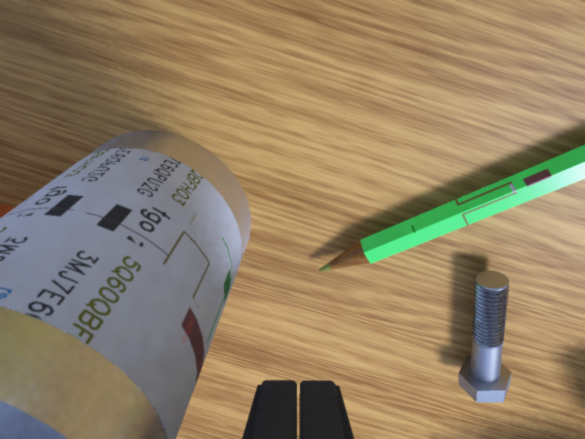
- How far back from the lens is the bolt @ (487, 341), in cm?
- Approx. 14.3 centimeters
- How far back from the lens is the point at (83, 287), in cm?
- Approx. 7.4 centimeters
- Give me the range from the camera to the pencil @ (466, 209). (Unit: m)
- Approx. 0.123 meters
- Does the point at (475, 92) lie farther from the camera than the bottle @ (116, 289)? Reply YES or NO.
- YES
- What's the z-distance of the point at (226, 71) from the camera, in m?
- Approx. 0.120 meters
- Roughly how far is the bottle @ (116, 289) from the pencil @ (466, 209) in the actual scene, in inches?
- Approx. 3.7 inches
